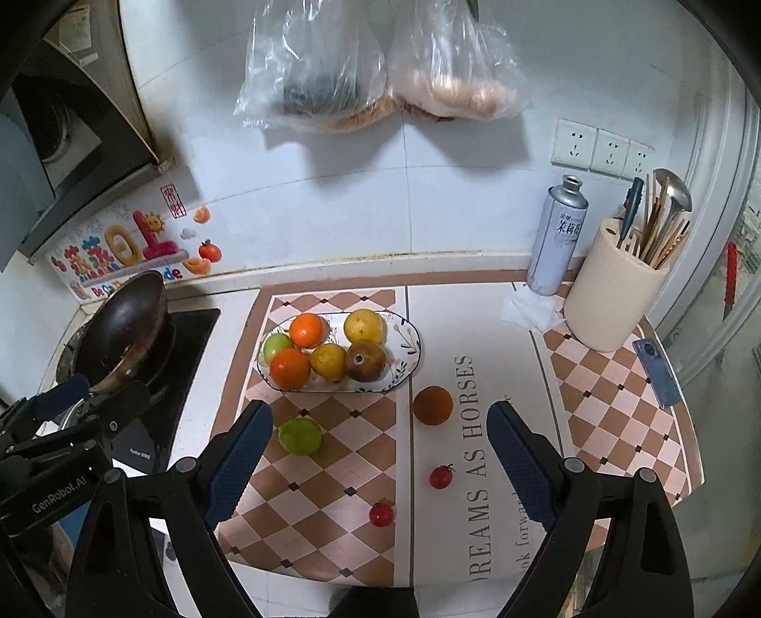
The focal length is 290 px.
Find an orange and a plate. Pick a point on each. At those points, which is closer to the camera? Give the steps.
Orange: at (289, 368), depth ~ 41.4 cm
Plate: at (403, 340), depth ~ 48.6 cm
Compare the depths: 41.4 < 48.6
Answer: orange
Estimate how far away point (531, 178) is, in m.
0.430
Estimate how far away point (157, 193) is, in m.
0.436
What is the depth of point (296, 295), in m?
0.605
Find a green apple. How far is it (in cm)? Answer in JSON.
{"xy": [299, 436], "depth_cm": 36.2}
